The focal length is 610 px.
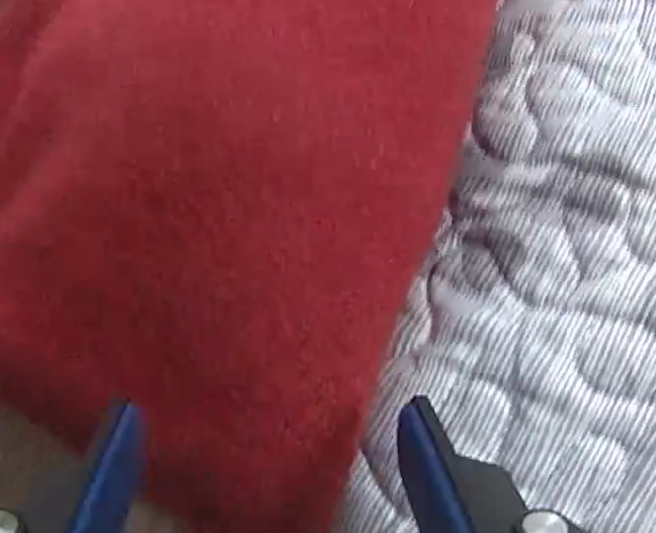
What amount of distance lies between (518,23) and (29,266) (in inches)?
6.11

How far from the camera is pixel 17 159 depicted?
6.63 inches

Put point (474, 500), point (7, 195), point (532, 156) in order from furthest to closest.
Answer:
1. point (7, 195)
2. point (532, 156)
3. point (474, 500)

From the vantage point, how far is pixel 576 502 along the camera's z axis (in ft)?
0.40

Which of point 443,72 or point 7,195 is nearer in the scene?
point 443,72

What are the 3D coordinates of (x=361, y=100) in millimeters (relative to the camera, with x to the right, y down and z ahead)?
(8, -37, 133)

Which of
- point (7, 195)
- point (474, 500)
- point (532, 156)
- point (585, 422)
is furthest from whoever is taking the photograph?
point (7, 195)

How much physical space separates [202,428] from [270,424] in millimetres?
18

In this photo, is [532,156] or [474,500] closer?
[474,500]

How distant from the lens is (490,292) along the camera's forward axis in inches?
5.69

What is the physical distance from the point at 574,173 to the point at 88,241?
12.4 centimetres

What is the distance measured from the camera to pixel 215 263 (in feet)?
0.44

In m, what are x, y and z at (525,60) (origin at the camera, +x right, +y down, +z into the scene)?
(0.055, -0.056, 0.154)

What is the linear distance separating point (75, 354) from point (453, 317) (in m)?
0.10

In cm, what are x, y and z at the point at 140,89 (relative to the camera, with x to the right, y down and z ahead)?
(-4.6, -4.4, 14.1)

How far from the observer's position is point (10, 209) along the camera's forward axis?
0.17 metres

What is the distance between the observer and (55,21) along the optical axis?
17.7cm

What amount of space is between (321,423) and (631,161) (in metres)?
0.10

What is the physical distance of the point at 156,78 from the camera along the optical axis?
0.14 metres

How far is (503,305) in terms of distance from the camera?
0.14 metres

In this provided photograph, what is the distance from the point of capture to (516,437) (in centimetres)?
13.1

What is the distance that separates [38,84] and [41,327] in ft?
0.24

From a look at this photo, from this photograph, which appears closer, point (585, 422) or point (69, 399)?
point (585, 422)
